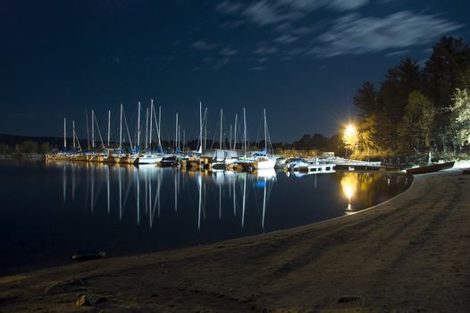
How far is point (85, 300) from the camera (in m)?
7.273
